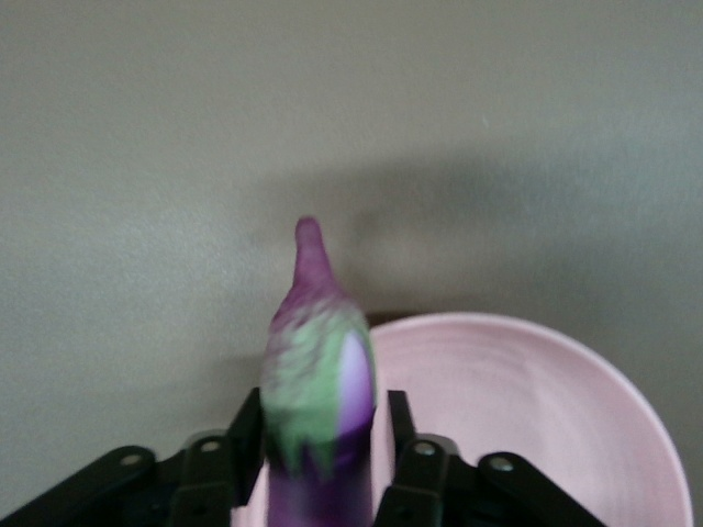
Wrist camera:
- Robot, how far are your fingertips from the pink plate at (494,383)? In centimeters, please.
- 7.5 centimeters
